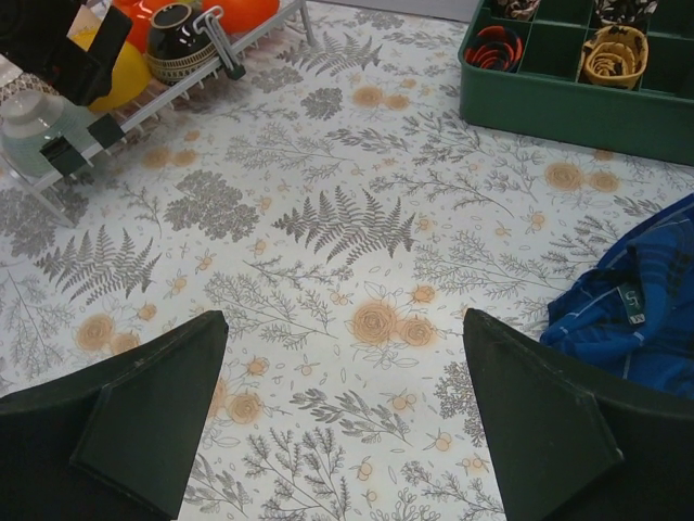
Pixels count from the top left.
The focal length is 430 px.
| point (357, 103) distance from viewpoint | 553 mm |
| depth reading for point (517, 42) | 475 mm |
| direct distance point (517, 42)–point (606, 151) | 157 mm |
